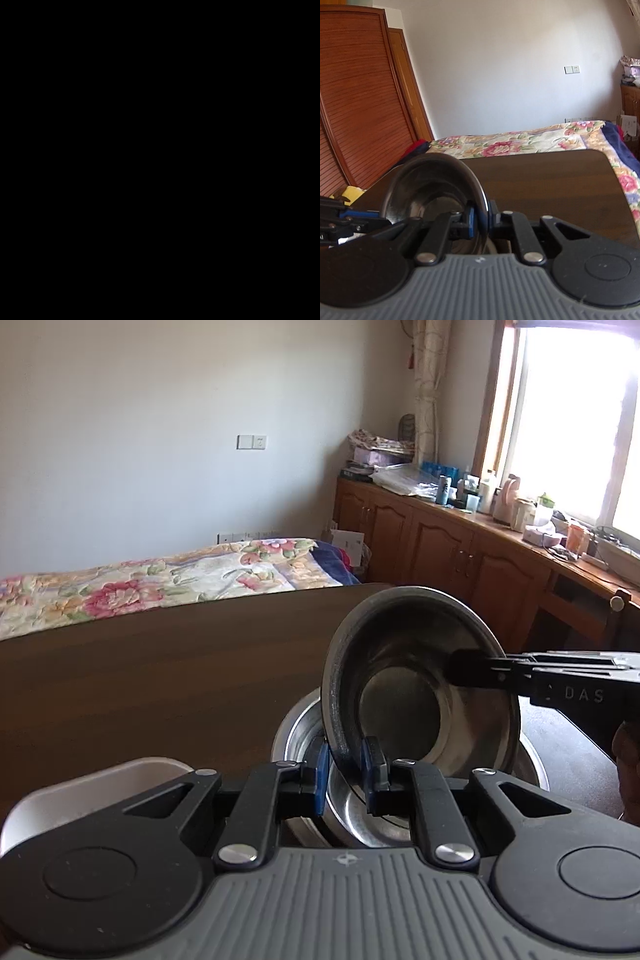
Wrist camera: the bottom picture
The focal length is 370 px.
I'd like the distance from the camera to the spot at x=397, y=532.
71.4in.
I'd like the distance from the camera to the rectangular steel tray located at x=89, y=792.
7.4in.
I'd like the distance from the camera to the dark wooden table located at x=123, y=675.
13.0in.
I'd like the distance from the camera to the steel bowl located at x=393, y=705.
8.0in.
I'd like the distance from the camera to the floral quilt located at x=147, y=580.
44.9in.
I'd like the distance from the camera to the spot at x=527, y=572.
46.7in.
